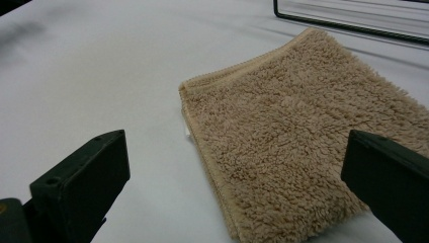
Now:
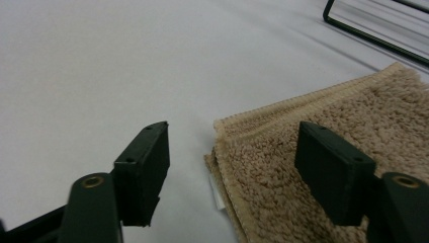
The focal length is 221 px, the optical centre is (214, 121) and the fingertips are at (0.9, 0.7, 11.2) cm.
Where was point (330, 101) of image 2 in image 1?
[263, 60]
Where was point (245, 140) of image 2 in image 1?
[201, 91]
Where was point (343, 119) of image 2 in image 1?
[271, 69]
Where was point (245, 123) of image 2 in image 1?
[202, 81]
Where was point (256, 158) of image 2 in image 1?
[210, 101]
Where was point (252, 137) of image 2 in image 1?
[207, 88]
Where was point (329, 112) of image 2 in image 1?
[262, 67]
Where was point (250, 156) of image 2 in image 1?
[206, 100]
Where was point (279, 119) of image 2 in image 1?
[227, 77]
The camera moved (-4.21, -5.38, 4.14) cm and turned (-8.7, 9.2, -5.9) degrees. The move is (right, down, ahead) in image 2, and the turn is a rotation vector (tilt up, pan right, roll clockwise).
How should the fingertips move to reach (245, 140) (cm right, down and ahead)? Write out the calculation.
In image 1: (201, 91)
Lens distortion: small
Without the rotation = (201, 91) rotated by (8.7, -9.2, 5.9) degrees = (169, 52)
Disparity in y = 52 − 140 = -88 px
Pixels from centre = 52 − 121 = -69 px
Depth = (focal length × move down − pixels from centre × move ahead) ÷ disparity = (221 × (-5.38) − (-69) × 4.14) ÷ (-88) = (-1188.98 − (-285.66)) ÷ (-88) = -903.32 ÷ (-88) = 10.3 cm
Right of the camera = (x − centre x) × depth ÷ focal length = (245 − 214) × 10.3 ÷ 221 = 1.4 cm
Down from the camera = (y − centre y) × depth ÷ focal length = (140 − 121) × 10.3 ÷ 221 = 0.9 cm
Offset = (right, down, depth) − fingertips = (1.4, 0.9, 10.3) − (0.9, 0.7, 11.2) = (0.5, 0.2, -0.9) cm
Would the fingertips close on that exact spot? yes
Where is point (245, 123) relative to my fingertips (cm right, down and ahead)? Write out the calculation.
In image 1: (202, 81)
Lens distortion: small
Without the rotation = (202, 81) rotated by (8.7, -9.2, 5.9) degrees = (171, 41)
Disparity in y = 41 − 123 = -82 px
Pixels from centre = 41 − 121 = -80 px
Depth = (focal length × move down − pixels from centre × move ahead) ÷ disparity = (221 × (-5.38) − (-80) × 4.14) ÷ (-82) = (-1188.98 − (-331.2)) ÷ (-82) = -857.78 ÷ (-82) = 10.5 cm
Right of the camera = (x − centre x) × depth ÷ focal length = (245 − 214) × 10.5 ÷ 221 = 1.5 cm
Down from the camera = (y − centre y) × depth ÷ focal length = (123 − 121) × 10.5 ÷ 221 = 0.1 cm
Offset = (right, down, depth) − fingertips = (1.5, 0.1, 10.5) − (0.9, 0.7, 11.2) = (0.6, -0.6, -0.7) cm
Would the fingertips close on that exact spot? yes
